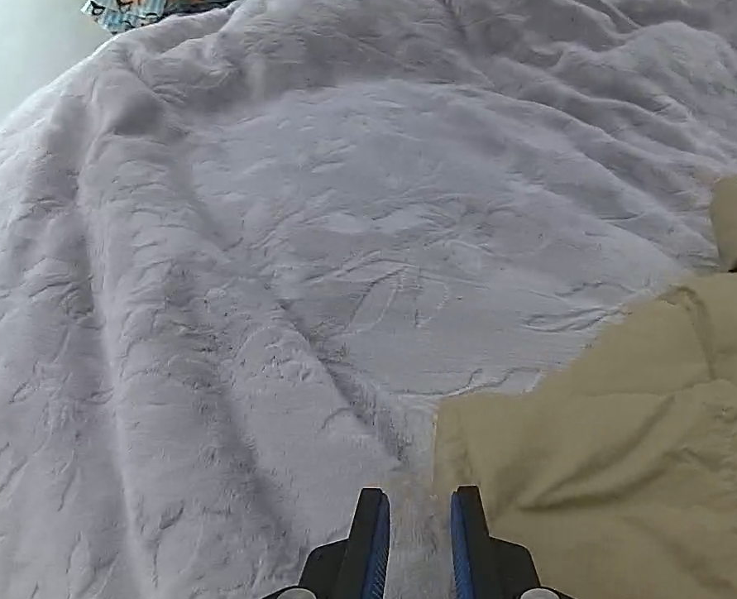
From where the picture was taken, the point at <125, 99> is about 41.2 cm away.
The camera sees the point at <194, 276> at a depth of 28.3 cm.
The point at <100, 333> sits 26.4 cm from the camera.
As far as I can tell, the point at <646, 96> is 39.5 cm from the camera.
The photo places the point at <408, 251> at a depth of 29.4 cm.
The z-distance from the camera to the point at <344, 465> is 20.4 cm.
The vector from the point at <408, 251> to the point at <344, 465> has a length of 13.5 cm.
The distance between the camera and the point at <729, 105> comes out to 38.5 cm.
